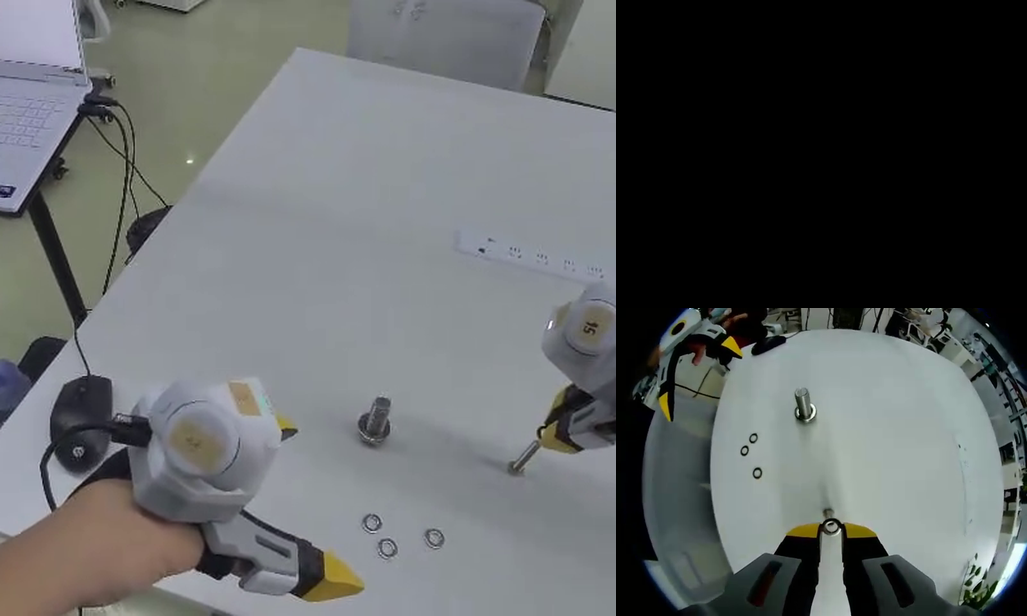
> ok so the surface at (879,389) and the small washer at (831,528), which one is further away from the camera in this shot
The surface at (879,389).
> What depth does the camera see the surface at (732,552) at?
Approximately 0.170 metres.
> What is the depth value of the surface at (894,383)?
Approximately 0.243 metres.
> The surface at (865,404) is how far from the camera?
Approximately 0.227 metres.
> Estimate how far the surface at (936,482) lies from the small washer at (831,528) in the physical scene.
Approximately 0.229 metres.
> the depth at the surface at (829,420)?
Approximately 0.218 metres.
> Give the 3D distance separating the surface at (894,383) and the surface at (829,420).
Approximately 0.191 metres.
